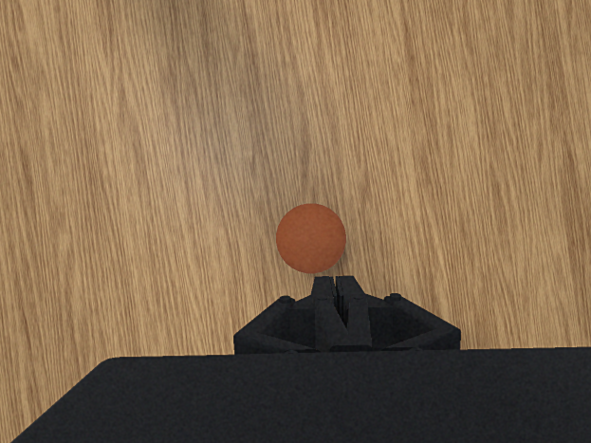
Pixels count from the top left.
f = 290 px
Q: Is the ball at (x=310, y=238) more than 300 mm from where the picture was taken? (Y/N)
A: N
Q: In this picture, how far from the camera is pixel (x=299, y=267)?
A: about 215 mm
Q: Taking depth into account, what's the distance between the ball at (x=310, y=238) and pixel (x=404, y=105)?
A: about 156 mm
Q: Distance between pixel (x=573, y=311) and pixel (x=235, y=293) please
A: about 308 mm
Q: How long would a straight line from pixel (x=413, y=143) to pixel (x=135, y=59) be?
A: about 257 mm
